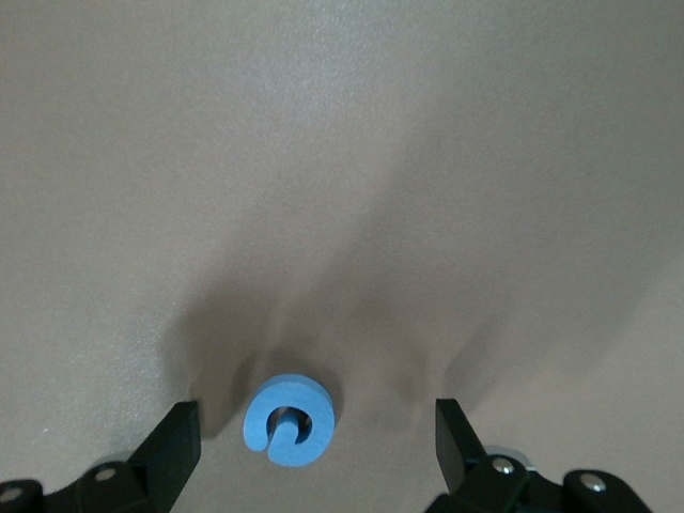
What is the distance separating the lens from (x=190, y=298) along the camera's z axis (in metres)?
0.148

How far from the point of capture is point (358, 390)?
0.156m

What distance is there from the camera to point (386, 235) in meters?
0.148

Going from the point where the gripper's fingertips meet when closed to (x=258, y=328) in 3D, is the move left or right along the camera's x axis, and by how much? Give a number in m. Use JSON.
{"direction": "left", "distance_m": 0.021}

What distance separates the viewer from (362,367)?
0.155 metres

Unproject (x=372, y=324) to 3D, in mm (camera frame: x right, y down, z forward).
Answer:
(10, 24, 153)

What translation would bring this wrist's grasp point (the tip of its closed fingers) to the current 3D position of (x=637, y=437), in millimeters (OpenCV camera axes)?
(129, 12, 1)

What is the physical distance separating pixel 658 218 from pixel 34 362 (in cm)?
23.6

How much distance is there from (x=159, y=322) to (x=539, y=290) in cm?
14.0

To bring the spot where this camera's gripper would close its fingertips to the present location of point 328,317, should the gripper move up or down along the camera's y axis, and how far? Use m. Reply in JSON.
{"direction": "up", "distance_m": 0.038}

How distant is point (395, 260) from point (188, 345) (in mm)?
82

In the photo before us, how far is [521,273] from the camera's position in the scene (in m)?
0.153

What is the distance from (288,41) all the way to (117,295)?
10.7 centimetres

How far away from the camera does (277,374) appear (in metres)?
0.154

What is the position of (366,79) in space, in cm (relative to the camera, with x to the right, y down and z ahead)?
(0.7, -6.1, 14.1)

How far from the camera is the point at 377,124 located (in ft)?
0.469

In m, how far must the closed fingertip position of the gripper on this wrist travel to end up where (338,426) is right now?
0.011

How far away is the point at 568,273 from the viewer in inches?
6.05

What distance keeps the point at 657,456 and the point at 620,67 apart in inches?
5.99

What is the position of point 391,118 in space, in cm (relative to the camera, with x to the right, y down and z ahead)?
(1.6, -4.8, 14.3)

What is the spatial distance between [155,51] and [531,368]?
17.6 cm

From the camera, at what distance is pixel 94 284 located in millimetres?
146

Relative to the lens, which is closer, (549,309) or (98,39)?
(98,39)
